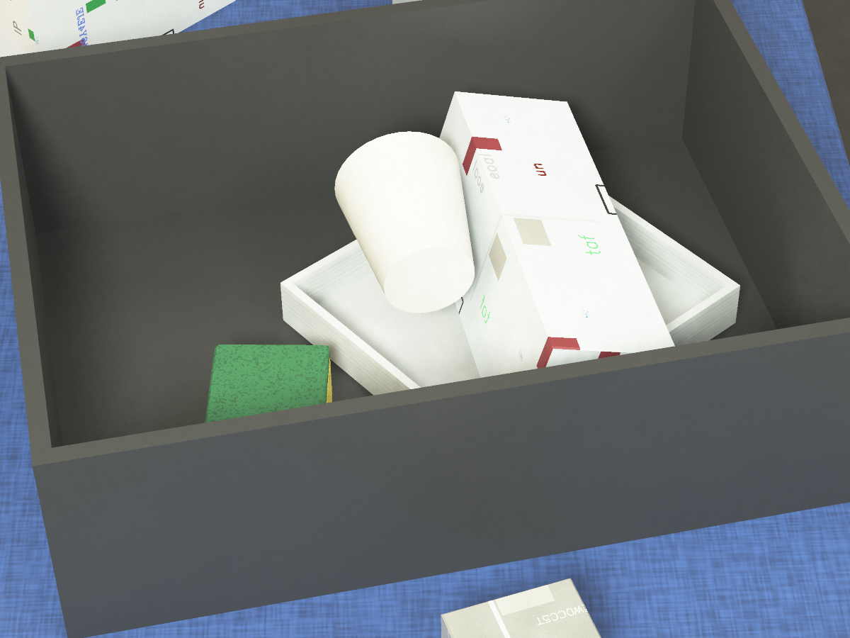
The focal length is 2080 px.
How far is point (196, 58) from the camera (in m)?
1.122
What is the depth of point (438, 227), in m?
1.045
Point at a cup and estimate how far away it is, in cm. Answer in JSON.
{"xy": [409, 218], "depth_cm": 104.7}
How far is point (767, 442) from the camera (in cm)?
98.6
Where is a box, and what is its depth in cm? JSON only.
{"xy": [542, 242], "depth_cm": 104.2}
